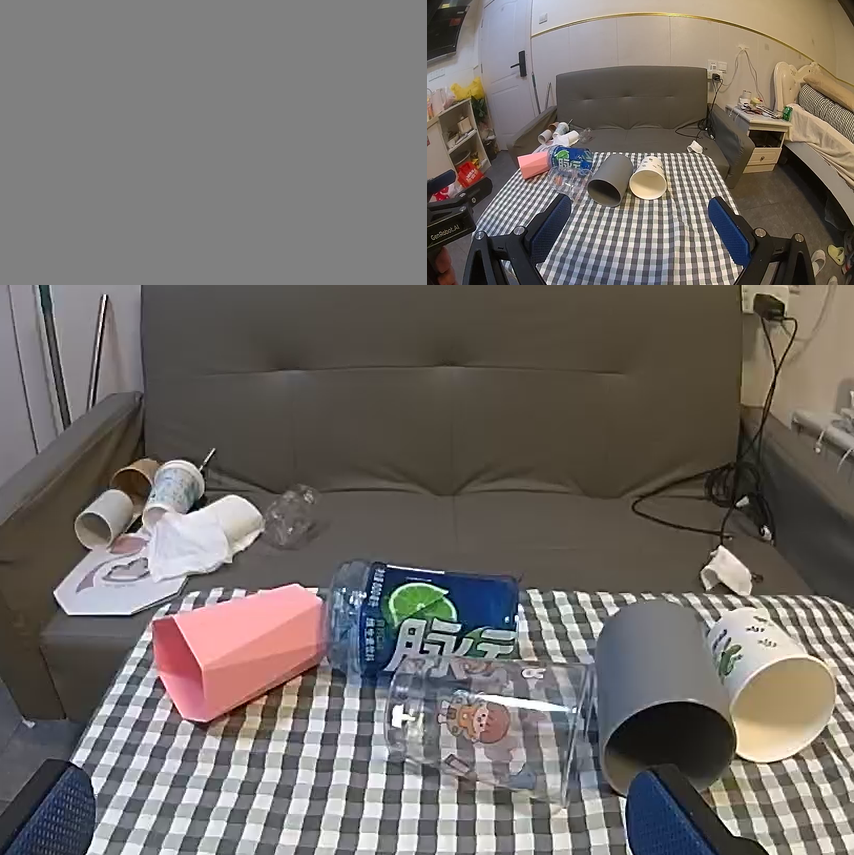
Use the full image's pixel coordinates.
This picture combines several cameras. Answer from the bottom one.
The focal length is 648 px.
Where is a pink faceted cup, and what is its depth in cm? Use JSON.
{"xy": [242, 648], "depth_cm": 34.2}
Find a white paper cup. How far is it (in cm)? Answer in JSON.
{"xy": [773, 696], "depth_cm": 30.0}
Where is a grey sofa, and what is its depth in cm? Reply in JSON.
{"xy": [437, 411], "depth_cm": 109.7}
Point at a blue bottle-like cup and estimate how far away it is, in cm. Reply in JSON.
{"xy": [427, 615], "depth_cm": 34.9}
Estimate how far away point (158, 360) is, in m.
1.11
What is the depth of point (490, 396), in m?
1.08
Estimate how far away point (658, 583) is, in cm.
84.6
